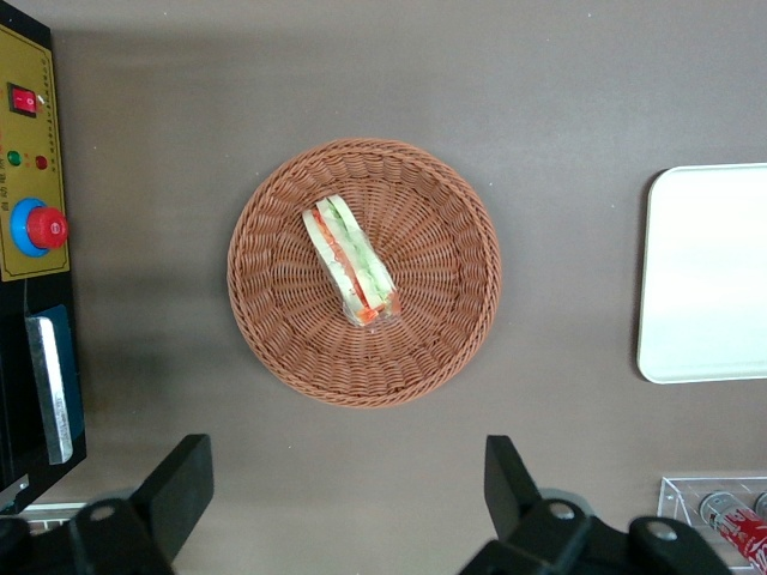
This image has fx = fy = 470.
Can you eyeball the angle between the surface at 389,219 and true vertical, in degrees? 85
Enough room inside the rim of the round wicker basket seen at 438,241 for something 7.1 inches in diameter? Yes.
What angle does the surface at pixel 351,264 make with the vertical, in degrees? 50
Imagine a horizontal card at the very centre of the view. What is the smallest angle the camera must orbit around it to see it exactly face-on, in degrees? 11
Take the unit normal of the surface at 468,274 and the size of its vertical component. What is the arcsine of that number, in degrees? 32
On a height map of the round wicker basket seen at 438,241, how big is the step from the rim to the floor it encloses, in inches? 1.7
